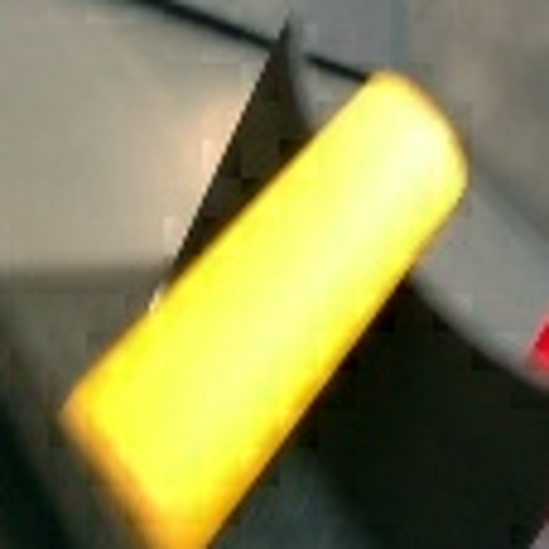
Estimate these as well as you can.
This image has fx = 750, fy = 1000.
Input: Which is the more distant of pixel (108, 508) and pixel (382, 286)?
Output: pixel (382, 286)
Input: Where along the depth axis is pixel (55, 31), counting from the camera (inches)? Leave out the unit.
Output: 12.6
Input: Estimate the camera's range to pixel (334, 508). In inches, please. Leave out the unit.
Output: 8.0
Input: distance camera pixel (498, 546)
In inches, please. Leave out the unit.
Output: 7.2
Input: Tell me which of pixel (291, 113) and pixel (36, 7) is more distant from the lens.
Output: pixel (36, 7)
